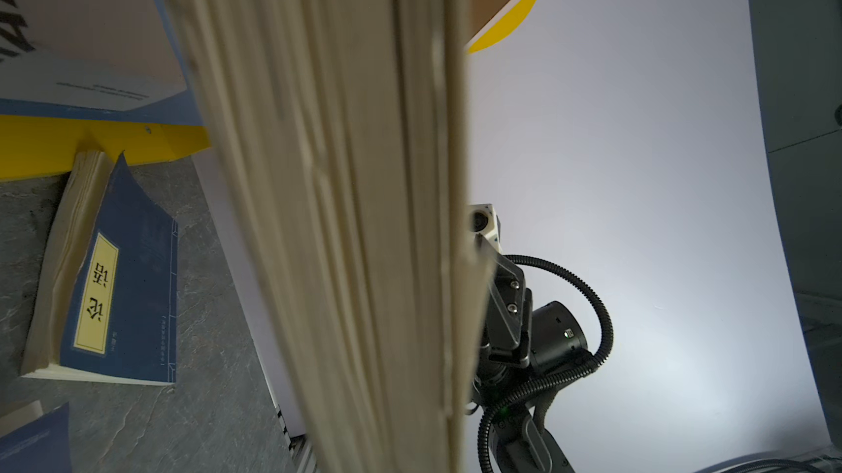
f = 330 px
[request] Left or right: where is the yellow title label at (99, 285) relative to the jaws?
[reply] Left.
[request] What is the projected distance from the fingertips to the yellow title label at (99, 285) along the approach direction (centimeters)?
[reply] About 17.9 cm.
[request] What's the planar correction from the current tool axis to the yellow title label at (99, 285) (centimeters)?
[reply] Left: 24.0 cm, down: 5.8 cm.
